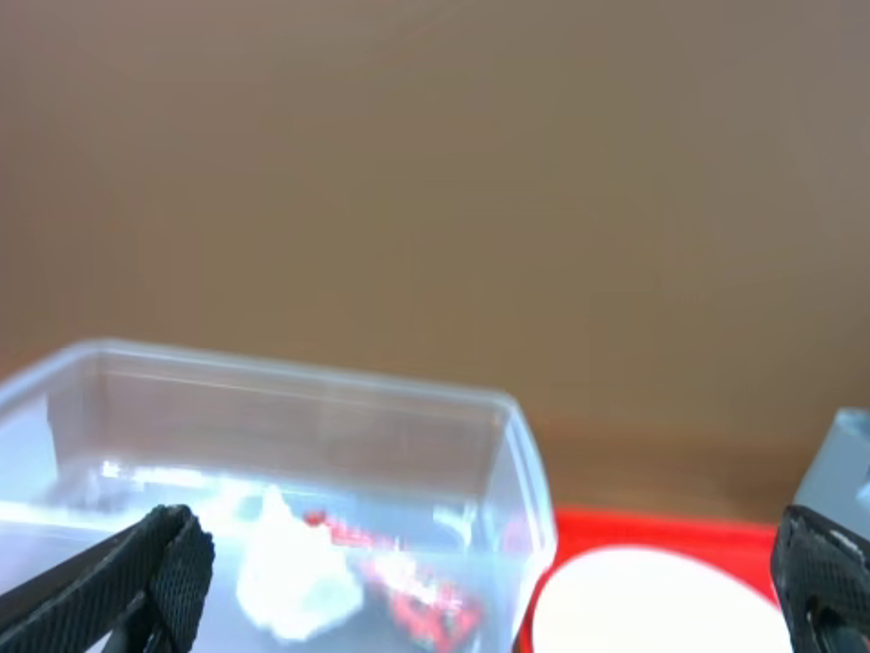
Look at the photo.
Is the white tissue at x=299, y=588 within a radius of 6 inches around the gripper fingertips?
no
